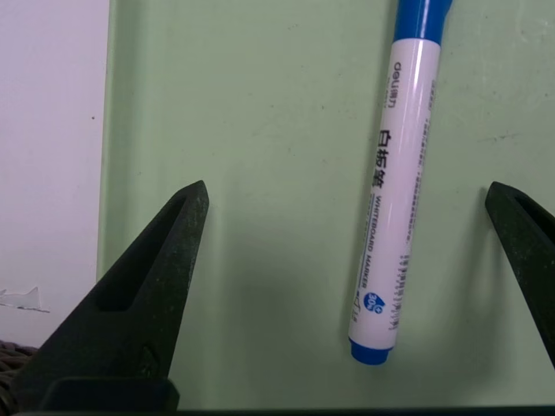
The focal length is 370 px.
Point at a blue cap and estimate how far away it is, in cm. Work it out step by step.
Pixel: (421, 20)
Endpoints: (396, 18), (443, 22)
Span in pixels = √((443 − 396)² + (22 − 18)²) = 47 px
Physical span ≈ 1.4 cm
Distance from the camera = focal length × physical span / span in pixels = 370 × 1.4 / 47 = 11.0 cm
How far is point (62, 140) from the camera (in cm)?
15.5
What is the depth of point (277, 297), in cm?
13.8
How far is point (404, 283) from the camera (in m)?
0.121
